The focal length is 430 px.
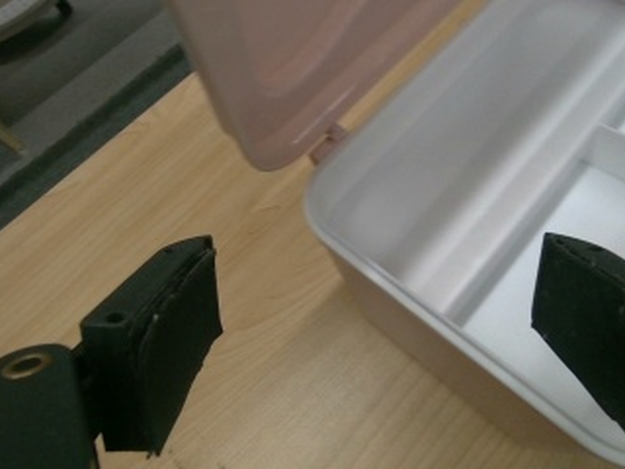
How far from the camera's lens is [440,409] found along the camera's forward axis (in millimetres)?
246

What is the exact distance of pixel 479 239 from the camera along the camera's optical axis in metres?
0.187

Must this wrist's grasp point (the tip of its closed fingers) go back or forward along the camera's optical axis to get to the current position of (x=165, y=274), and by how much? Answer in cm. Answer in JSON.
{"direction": "back", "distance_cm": 3.6}

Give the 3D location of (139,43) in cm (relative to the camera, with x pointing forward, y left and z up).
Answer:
(142.2, 57.0, 63.0)

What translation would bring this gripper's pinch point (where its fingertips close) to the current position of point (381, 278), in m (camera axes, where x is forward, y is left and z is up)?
(0.039, -0.010, -0.008)

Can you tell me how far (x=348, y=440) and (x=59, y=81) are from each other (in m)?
1.573

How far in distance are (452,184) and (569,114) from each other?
7.9 centimetres

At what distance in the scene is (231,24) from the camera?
12.4 cm

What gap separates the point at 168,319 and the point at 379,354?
215mm

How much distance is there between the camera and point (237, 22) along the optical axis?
126 millimetres

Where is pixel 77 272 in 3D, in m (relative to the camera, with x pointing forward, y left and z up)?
(0.346, 0.187, -0.030)

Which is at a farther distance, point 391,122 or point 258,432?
point 258,432

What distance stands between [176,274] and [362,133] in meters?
0.134

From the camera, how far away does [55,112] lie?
4.445 ft

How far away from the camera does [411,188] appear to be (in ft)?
0.654

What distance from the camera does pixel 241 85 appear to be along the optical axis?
13.8 cm

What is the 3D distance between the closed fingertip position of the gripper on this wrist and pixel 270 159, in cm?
7.5

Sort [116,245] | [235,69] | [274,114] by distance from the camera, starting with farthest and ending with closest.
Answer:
[116,245] > [274,114] > [235,69]

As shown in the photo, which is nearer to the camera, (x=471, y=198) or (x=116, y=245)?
(x=471, y=198)

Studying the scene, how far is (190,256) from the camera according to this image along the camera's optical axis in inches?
3.34

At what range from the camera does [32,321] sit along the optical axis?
13.15 inches

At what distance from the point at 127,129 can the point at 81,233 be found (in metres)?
0.110

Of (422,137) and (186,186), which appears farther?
(186,186)

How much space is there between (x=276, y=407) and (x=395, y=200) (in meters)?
0.155

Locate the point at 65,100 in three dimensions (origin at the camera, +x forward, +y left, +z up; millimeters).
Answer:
(1371, 780, 423)

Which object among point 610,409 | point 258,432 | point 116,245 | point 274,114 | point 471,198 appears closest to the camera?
point 610,409

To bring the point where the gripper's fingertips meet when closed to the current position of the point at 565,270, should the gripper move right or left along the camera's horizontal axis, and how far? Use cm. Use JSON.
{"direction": "right", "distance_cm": 3.7}
